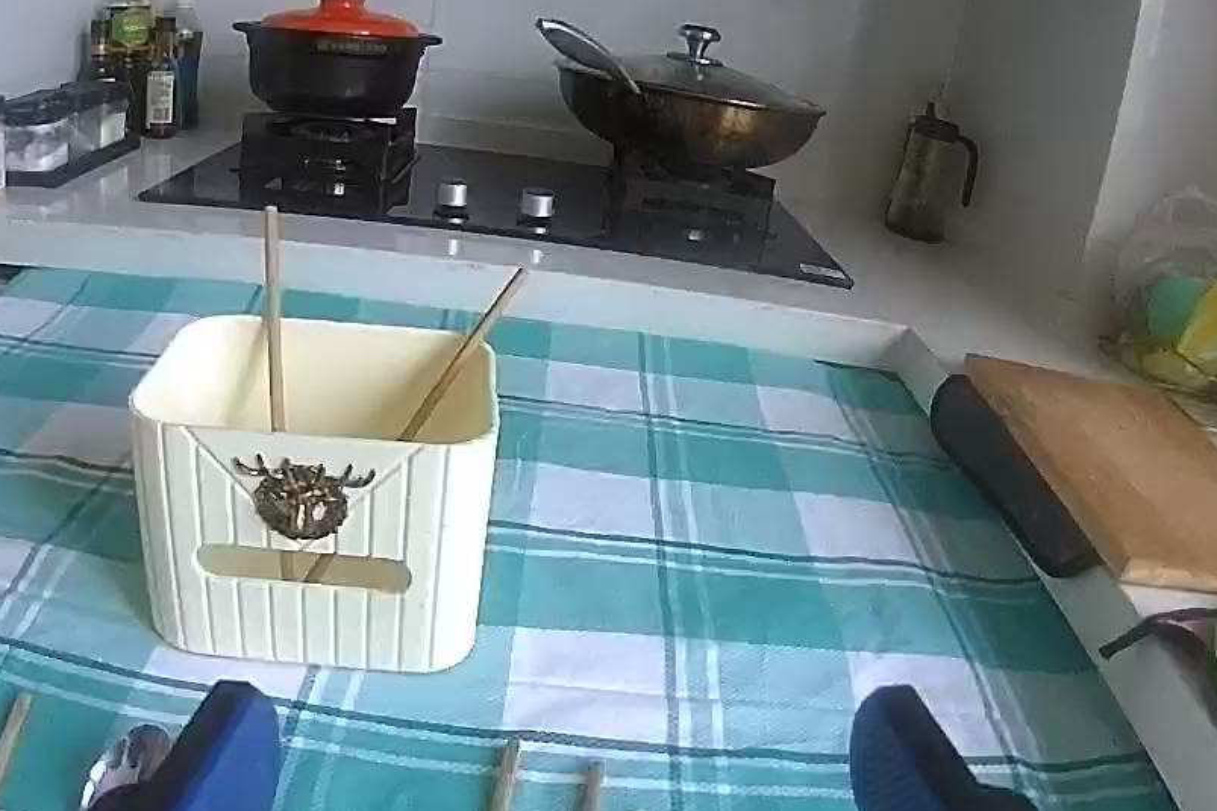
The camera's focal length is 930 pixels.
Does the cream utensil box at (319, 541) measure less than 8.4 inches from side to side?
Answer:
yes
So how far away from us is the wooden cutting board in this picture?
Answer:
approximately 22.0 inches
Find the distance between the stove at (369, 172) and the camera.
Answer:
approximately 40.5 inches
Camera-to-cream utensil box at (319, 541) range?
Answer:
approximately 15.5 inches
